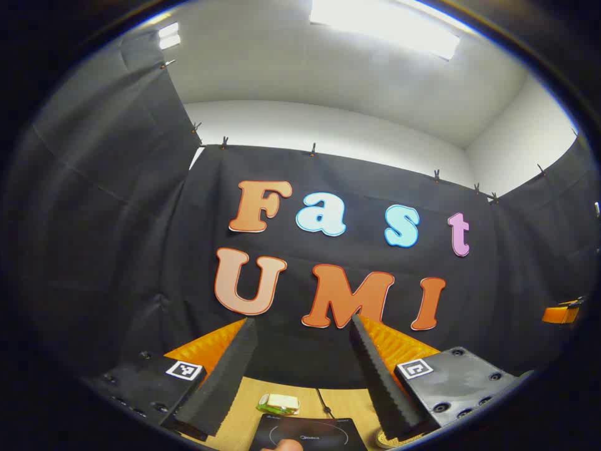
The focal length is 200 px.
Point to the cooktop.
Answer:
(308, 433)

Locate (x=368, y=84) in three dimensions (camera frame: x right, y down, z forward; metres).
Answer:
(0.697, -1.633, 1.463)

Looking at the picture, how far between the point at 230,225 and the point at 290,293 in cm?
44.2

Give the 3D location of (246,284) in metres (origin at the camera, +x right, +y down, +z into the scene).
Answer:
(-0.224, 0.275, 0.777)

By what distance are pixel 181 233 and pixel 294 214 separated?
1.806ft

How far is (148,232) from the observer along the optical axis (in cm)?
66.1

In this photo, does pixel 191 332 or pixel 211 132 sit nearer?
pixel 191 332

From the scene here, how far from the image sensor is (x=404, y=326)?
68.1cm

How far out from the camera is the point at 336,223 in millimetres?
904

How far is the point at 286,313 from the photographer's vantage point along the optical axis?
73.0 centimetres

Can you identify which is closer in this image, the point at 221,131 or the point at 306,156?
the point at 306,156

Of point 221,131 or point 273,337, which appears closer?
point 273,337

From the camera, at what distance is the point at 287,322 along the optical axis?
71.5cm

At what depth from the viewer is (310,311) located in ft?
2.402

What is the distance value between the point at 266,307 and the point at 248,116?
1966 millimetres

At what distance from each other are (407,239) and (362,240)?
234 mm

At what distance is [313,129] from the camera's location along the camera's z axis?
66.04 inches

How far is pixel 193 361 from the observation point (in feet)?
0.278
